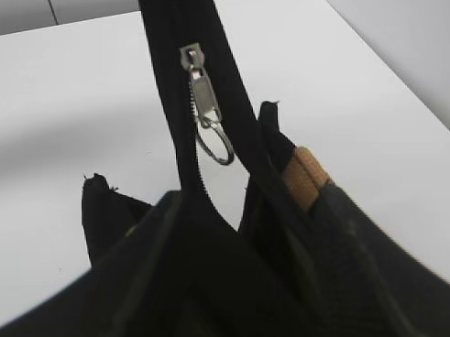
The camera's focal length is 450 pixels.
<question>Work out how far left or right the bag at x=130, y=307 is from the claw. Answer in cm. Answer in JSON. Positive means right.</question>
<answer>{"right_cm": -1.9}</answer>
